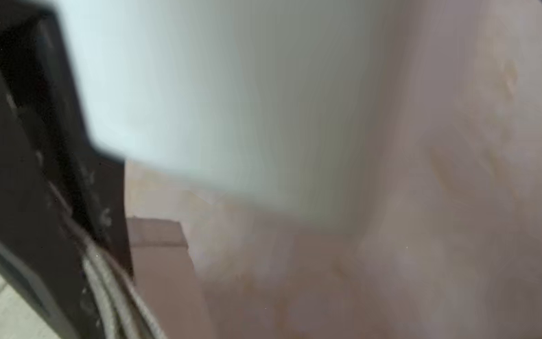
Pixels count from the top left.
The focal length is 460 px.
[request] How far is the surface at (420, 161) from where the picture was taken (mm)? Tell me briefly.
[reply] 422 mm, roughly.
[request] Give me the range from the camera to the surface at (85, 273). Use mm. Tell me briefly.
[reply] Somewhere near 108 mm.
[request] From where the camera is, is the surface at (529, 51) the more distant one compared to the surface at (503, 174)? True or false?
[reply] True.
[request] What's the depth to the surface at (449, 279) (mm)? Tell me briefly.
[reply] It's 385 mm away.
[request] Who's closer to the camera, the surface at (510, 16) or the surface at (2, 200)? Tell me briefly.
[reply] The surface at (2, 200), it seems.
